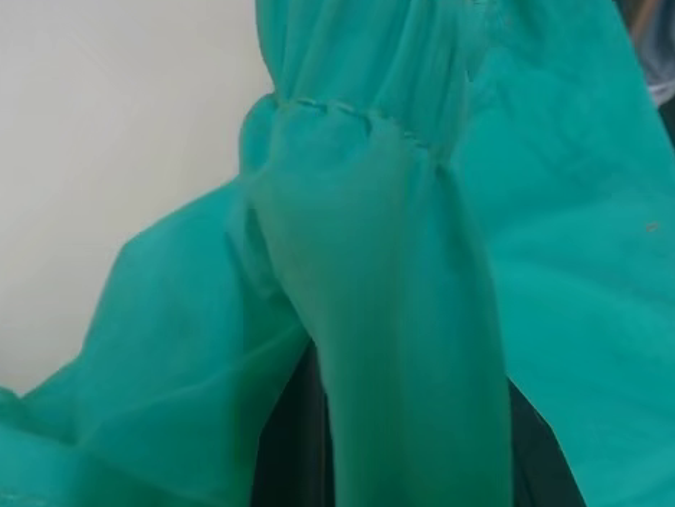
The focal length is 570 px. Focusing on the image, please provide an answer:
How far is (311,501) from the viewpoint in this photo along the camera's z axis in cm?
6.3

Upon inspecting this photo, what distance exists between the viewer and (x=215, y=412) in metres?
0.09

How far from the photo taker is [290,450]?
0.223ft

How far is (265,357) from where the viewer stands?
0.09 m

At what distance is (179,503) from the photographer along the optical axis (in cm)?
8.3

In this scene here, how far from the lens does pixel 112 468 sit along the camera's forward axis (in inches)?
3.38

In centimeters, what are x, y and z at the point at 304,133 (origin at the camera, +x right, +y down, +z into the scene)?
(-0.5, -1.7, 8.3)

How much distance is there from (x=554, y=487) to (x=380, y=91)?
60mm

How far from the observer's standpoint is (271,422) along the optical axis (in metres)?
0.07

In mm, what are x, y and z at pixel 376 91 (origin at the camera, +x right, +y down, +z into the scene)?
(6, -25, 89)

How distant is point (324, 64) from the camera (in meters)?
0.09

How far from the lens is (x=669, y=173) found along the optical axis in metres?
0.16

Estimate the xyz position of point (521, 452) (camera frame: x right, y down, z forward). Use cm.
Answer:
(2.2, 2.4, 6.8)

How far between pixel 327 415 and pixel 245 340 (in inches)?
1.26
